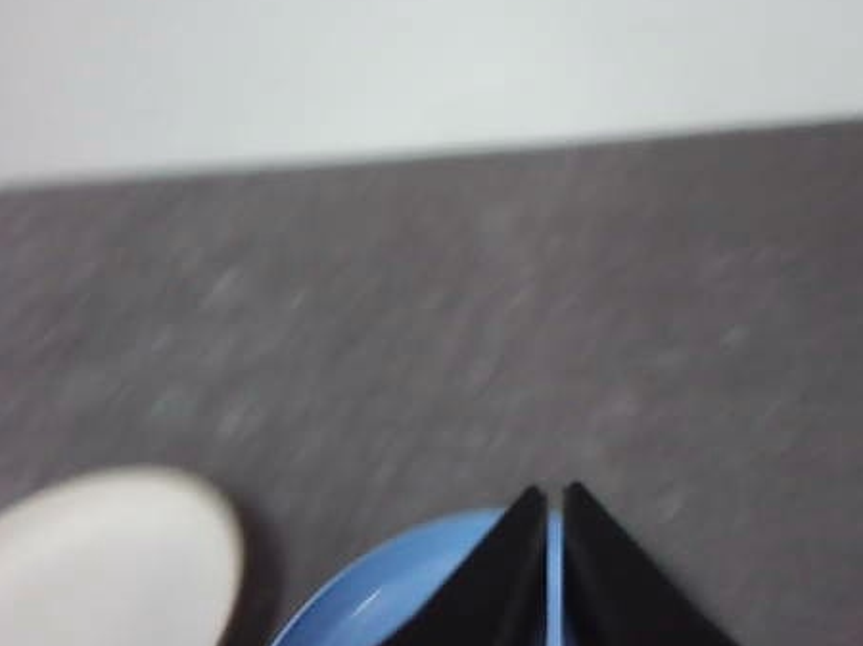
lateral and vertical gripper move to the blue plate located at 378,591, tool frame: 8.3 centimeters to the left, 20.8 centimeters down.
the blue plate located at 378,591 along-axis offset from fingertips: 23.6 centimeters.
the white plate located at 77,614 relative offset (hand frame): 24.9 centimeters to the left, 24.4 centimeters down, 26.3 centimeters forward.
